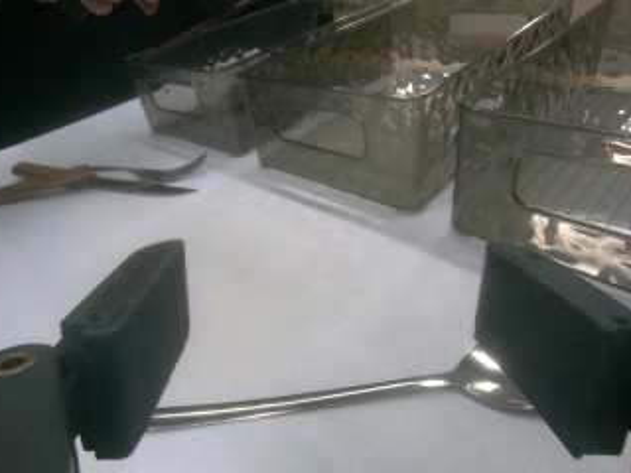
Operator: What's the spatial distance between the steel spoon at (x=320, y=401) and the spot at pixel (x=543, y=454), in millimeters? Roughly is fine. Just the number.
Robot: 83
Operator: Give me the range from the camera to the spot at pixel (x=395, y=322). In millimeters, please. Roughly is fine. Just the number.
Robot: 211
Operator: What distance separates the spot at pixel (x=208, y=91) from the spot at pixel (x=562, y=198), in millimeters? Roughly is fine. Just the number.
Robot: 272
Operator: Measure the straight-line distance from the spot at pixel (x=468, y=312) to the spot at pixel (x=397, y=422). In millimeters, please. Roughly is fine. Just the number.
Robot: 69
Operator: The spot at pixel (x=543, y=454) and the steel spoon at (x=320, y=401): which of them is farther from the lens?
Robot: steel spoon at (x=320, y=401)
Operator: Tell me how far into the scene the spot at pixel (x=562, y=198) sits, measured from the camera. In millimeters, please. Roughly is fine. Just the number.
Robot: 216
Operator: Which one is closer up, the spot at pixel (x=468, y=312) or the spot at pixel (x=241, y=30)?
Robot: spot at pixel (x=468, y=312)
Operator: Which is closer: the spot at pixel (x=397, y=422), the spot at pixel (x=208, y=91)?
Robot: spot at pixel (x=397, y=422)
